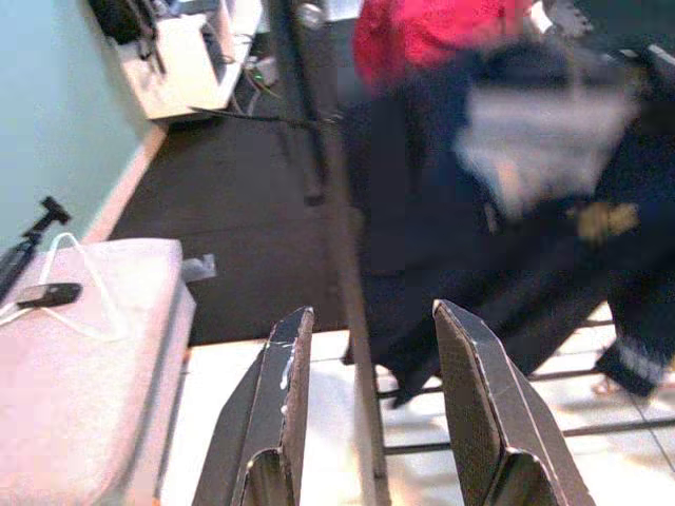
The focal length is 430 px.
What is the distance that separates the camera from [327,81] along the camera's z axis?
243 mm

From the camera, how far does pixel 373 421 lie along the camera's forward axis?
53.5 centimetres

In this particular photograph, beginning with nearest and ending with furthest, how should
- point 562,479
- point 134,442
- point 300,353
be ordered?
1. point 562,479
2. point 300,353
3. point 134,442

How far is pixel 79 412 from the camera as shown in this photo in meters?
0.60

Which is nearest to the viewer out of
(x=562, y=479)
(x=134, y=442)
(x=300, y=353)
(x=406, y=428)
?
(x=562, y=479)

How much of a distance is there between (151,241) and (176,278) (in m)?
0.10

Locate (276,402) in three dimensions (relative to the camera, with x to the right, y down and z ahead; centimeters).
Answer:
(-1.1, 2.6, 7.5)

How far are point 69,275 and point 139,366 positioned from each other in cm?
26.6

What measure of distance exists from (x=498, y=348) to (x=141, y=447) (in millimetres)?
747

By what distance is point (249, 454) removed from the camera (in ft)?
0.22

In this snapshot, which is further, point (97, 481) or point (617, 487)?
point (617, 487)

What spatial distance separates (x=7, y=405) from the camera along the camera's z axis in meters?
0.61

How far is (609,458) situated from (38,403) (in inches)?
37.93

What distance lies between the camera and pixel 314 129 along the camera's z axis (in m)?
0.26

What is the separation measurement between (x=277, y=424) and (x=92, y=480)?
0.63 metres

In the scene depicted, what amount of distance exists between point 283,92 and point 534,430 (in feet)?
0.76

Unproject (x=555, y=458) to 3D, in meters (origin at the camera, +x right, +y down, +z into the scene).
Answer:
(0.033, 0.032, 0.065)

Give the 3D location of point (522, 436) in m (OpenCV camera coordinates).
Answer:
(0.029, 0.029, 0.068)

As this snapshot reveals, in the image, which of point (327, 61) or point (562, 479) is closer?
point (562, 479)

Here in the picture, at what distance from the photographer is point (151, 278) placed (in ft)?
2.59

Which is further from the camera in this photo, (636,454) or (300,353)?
(636,454)

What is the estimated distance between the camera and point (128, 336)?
2.272 ft

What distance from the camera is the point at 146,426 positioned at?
69.3 cm
